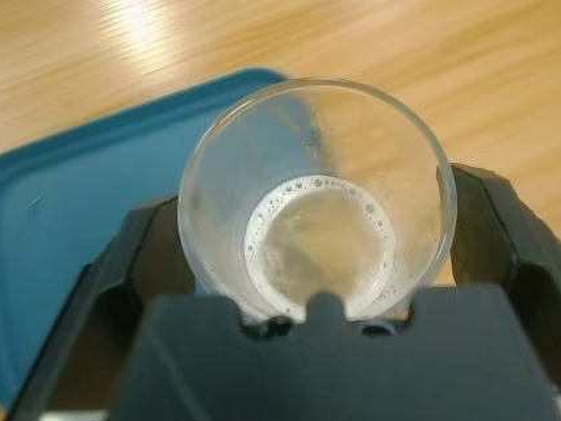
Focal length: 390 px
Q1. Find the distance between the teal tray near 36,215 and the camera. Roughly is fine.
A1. The teal tray near 36,215 sits about 28 centimeters away.

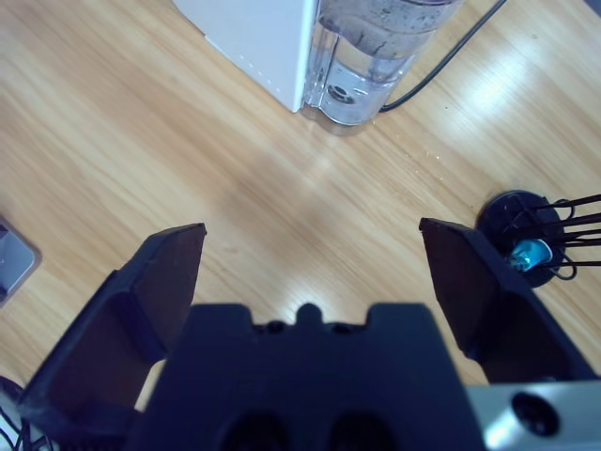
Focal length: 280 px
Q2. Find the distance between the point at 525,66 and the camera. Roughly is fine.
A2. The point at 525,66 sits about 34 centimeters away.

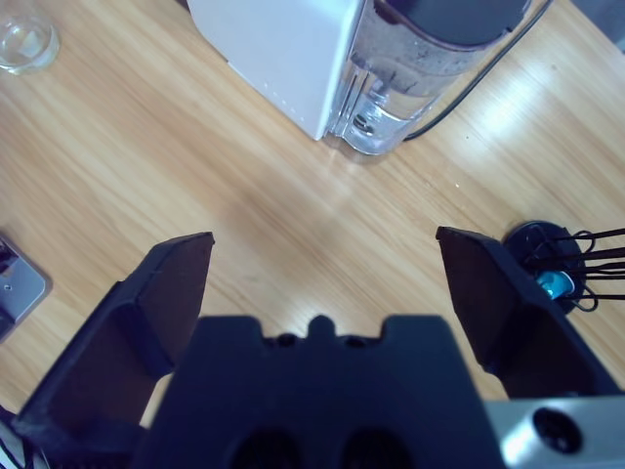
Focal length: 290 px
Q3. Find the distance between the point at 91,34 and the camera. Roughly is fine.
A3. The point at 91,34 sits about 29 centimeters away.

